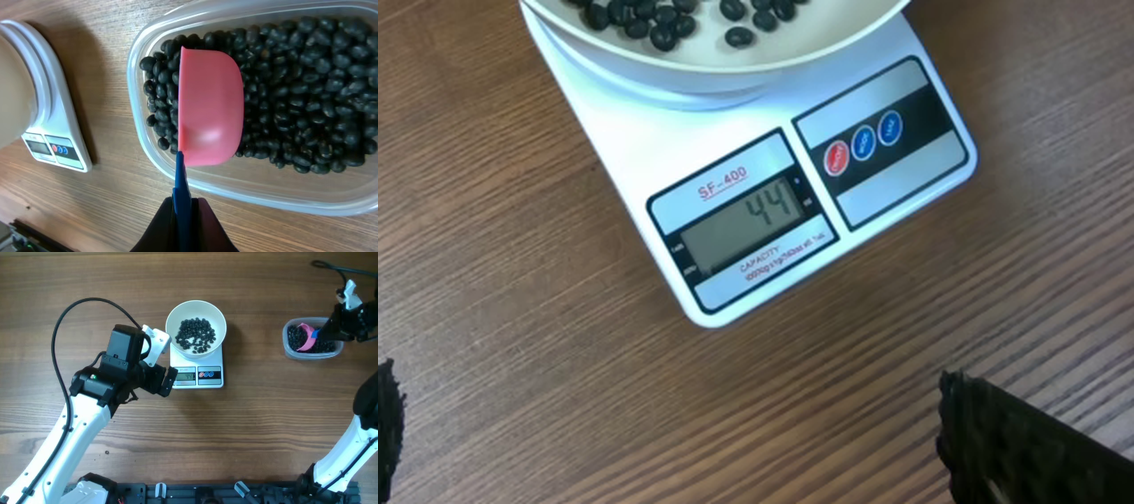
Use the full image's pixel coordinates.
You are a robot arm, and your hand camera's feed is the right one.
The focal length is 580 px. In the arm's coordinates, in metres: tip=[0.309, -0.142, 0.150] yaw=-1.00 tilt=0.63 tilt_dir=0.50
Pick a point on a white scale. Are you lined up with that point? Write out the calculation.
White scale: pixel (756, 223)
Where the gripper would land, going straight down: (661, 335)
Offset right in the image ≈ 0.038 m
Offset up in the image ≈ 0.048 m
Image right, in the arm's axes = (cos(yaw), sin(yaw)) = (cos(-1.00), sin(-1.00)) = (0.540, -0.841)
Image up, in the arm's axes = (-sin(yaw), cos(yaw)) = (0.841, 0.540)
Move = offset right × image right + offset up × image up = 0.038 × (0.540, -0.841) + 0.048 × (0.841, 0.540) = (0.061, -0.006) m
Goal = tip + move = (0.309, -0.142) + (0.061, -0.006) = (0.370, -0.148) m
Distance to move = √(0.061² + (-0.006)²) = 0.061 m
Lined up (within 0.02 m)? 0.061 ≥ 0.02, so no
